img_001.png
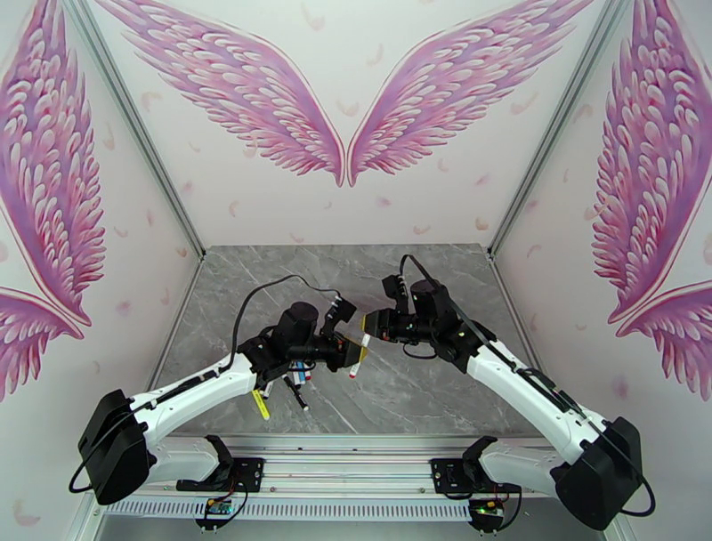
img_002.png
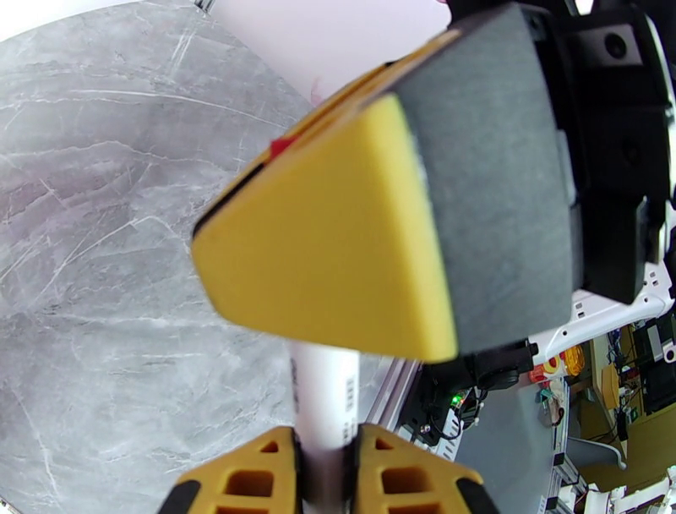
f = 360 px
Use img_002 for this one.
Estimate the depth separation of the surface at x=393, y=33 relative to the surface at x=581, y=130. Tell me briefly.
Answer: The surface at x=393, y=33 is 443 millimeters farther back.
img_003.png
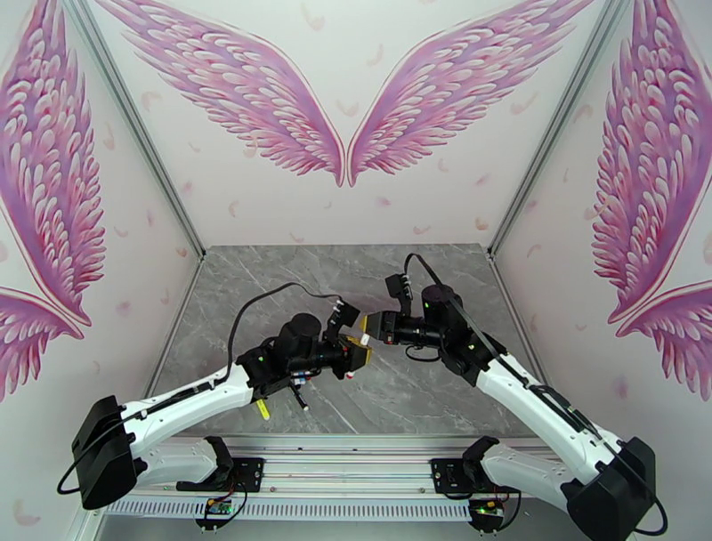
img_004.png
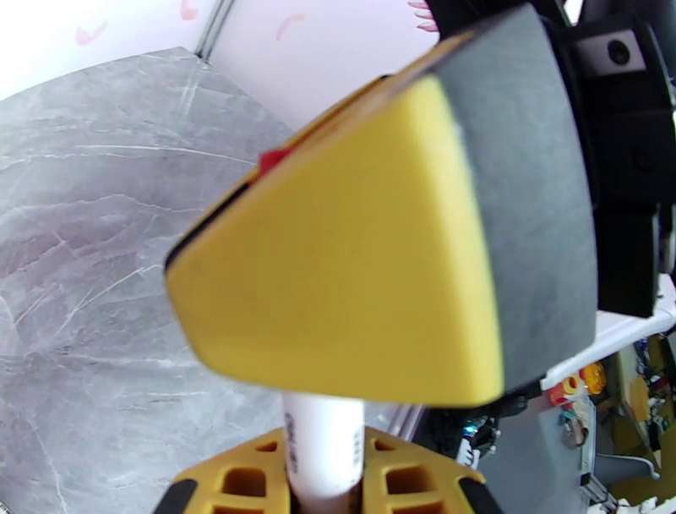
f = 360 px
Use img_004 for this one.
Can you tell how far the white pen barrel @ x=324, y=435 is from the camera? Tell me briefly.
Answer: It's about 54 millimeters away.
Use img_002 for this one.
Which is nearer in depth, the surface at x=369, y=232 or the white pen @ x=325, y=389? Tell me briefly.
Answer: That would be the surface at x=369, y=232.
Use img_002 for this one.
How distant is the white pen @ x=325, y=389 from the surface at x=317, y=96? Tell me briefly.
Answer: About 630 millimeters apart.
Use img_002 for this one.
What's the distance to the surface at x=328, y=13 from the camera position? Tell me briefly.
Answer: Estimated at 511 millimeters.
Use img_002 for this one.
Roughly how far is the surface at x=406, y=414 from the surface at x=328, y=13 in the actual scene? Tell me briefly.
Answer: About 644 millimeters.
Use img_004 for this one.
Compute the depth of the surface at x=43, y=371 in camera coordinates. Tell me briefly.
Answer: Roughly 211 millimeters from the viewpoint.
